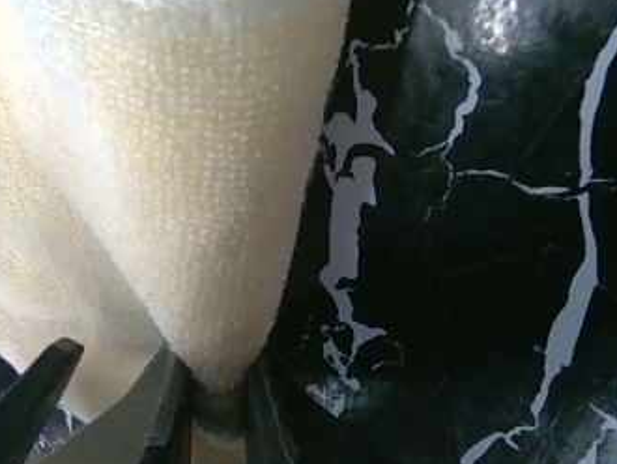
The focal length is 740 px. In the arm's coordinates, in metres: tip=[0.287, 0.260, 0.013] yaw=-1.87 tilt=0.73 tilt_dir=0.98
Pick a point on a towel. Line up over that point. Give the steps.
Towel: pixel (34, 30)
Spot straight below the gripper: (236, 334)
Error right in the picture: about -0.012 m
Error up in the picture: about 0.070 m
Picture right, in the arm's axes = (cos(yaw), sin(yaw)) = (cos(-1.87), sin(-1.87)) = (-0.295, -0.956)
Picture up, in the arm's axes = (-sin(yaw), cos(yaw)) = (0.956, -0.295)
Move = error right * picture right + error up * picture up = -0.012 * (-0.295, -0.956) + 0.070 * (0.956, -0.295) = (0.070, -0.009) m
Goal = tip + move = (0.287, 0.260) + (0.070, -0.009) = (0.357, 0.251) m
Distance to move = sqrt(0.070^2 + (-0.009)^2) = 0.071 m
Already lined up (within 0.02 m)? 0.071 >= 0.02, so no
